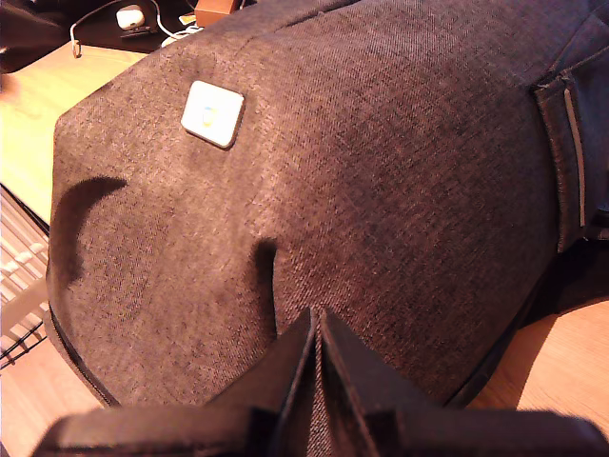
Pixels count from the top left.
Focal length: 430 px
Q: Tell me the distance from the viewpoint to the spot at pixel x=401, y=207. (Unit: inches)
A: Roughly 8.5in.
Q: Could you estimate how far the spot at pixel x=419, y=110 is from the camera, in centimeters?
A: 22.6cm.
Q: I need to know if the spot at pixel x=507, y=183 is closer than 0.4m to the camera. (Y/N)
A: Y
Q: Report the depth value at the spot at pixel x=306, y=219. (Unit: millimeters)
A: Close to 198mm.
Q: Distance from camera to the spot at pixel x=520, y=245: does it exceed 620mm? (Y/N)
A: N
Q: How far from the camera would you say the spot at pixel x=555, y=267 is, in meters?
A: I'd estimate 0.359m.
